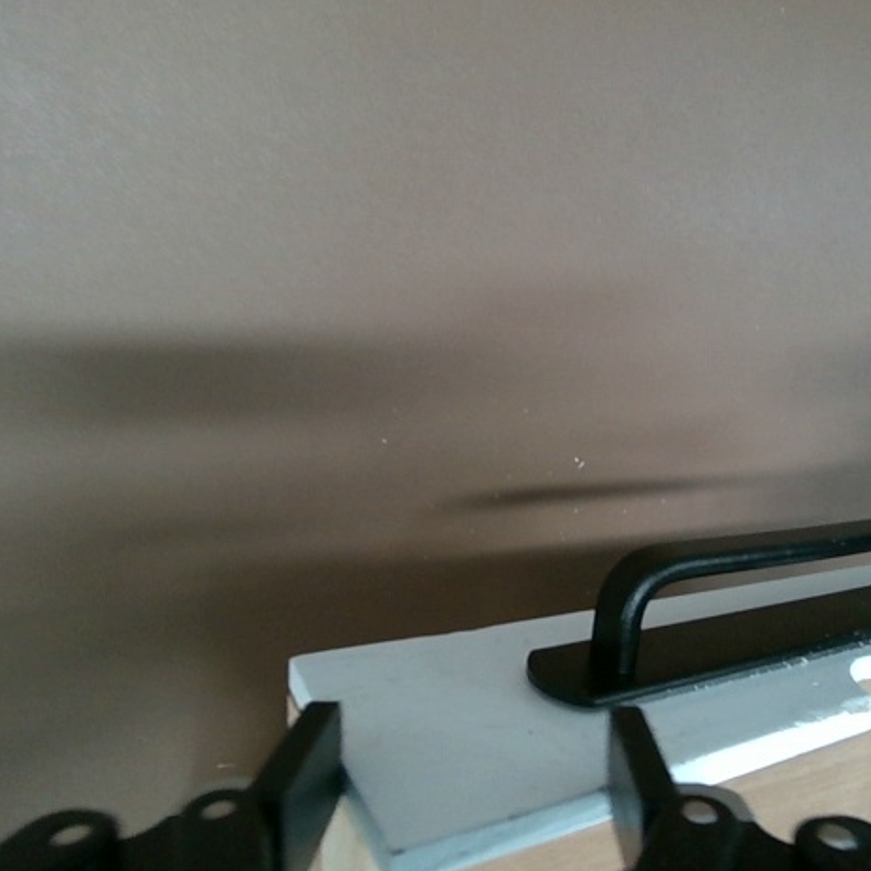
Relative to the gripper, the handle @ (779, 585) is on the right.
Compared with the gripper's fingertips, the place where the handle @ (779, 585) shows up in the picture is higher.
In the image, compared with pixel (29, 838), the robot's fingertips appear higher.
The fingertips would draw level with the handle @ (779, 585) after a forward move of 3.9 inches.
